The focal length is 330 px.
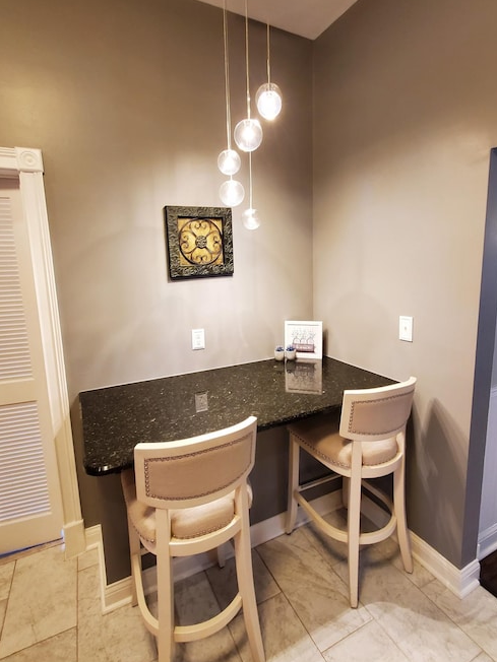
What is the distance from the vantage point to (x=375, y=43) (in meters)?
1.59

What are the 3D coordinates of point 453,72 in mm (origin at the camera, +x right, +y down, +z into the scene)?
(861, -1088, 1290)

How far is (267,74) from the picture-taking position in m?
1.85

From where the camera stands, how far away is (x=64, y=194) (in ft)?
5.21

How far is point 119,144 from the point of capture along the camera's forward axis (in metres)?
1.64

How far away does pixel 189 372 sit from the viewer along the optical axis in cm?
197

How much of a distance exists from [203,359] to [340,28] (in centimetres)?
207

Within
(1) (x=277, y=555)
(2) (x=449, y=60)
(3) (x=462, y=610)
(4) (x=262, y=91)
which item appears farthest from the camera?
(1) (x=277, y=555)

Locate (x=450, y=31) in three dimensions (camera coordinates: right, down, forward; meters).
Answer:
(0.85, -1.26, 1.28)

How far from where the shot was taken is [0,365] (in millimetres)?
1759

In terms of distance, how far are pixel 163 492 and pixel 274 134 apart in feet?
6.54

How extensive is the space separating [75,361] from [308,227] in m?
1.60

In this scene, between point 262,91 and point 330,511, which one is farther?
point 330,511

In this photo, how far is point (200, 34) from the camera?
169 cm

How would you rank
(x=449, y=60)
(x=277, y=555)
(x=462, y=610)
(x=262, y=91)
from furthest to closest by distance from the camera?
1. (x=277, y=555)
2. (x=462, y=610)
3. (x=449, y=60)
4. (x=262, y=91)

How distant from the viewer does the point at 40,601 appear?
66.8 inches

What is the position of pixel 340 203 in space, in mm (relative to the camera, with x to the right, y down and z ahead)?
(570, -792, 1965)

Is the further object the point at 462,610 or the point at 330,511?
the point at 330,511

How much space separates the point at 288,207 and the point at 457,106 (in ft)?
3.31

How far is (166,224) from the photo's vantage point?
1.77 m

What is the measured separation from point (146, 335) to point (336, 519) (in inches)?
64.0

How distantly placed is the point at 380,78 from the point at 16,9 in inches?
67.9

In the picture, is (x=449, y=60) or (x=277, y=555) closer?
(x=449, y=60)
